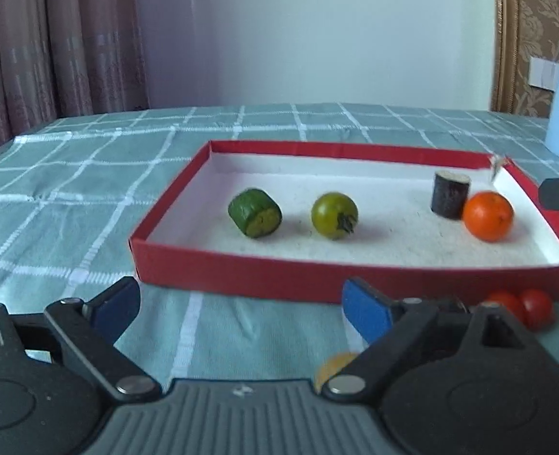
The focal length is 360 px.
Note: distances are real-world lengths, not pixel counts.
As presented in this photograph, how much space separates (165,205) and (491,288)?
230 millimetres

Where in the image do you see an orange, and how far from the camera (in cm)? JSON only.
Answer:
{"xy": [488, 215], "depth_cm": 25.0}

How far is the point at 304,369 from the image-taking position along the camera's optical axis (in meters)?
0.173

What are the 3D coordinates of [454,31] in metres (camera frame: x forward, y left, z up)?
(0.911, -0.568, 0.591)

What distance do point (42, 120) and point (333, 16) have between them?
0.915m

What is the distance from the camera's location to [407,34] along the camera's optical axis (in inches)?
37.97

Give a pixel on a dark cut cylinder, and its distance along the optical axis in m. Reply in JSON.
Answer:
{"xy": [450, 194], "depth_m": 0.283}

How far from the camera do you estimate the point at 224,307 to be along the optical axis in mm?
210

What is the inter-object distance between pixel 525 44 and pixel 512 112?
21.9 cm

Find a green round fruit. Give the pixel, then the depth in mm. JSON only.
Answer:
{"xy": [334, 215], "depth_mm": 249}

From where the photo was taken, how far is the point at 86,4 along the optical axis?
0.879 meters

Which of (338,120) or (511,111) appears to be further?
(511,111)

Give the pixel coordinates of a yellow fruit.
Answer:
(336, 364)

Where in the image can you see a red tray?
(348, 274)

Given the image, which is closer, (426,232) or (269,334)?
(269,334)

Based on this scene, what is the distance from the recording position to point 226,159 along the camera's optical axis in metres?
0.363

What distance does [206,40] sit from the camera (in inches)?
43.79

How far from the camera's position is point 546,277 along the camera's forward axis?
0.601ft

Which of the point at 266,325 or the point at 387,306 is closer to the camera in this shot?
the point at 387,306

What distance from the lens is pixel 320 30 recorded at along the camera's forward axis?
1.025 m

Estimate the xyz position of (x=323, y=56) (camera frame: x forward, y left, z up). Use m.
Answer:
(1.070, -0.152, 0.548)
